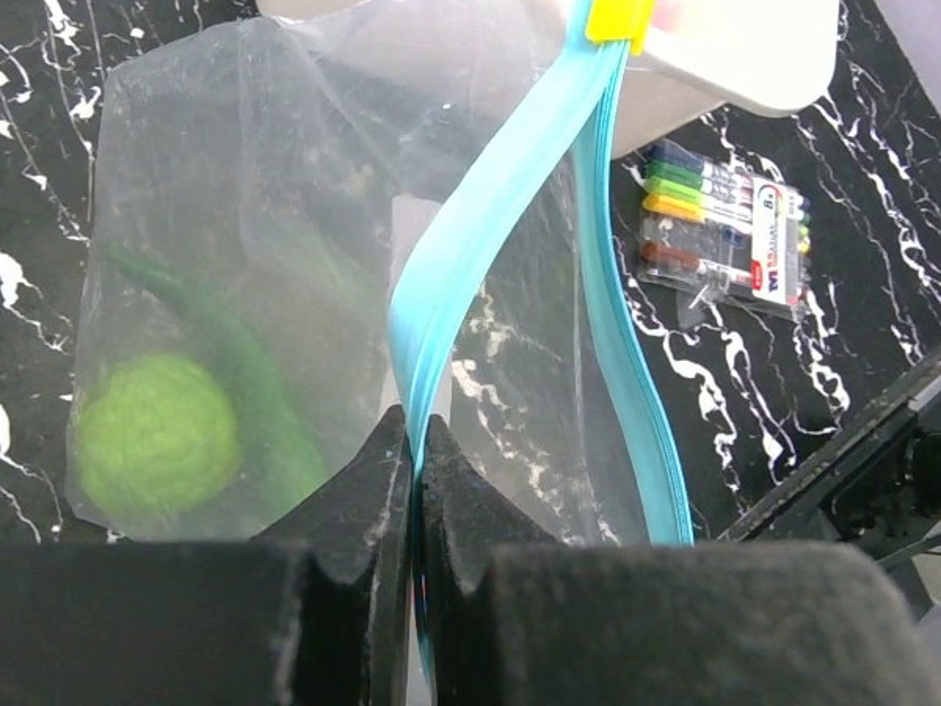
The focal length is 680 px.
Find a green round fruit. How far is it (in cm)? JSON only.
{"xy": [157, 438], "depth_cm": 35.5}
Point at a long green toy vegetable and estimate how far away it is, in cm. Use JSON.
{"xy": [278, 443], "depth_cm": 35.7}
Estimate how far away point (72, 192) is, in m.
0.354
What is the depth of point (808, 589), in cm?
3.3
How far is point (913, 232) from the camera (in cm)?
56.0
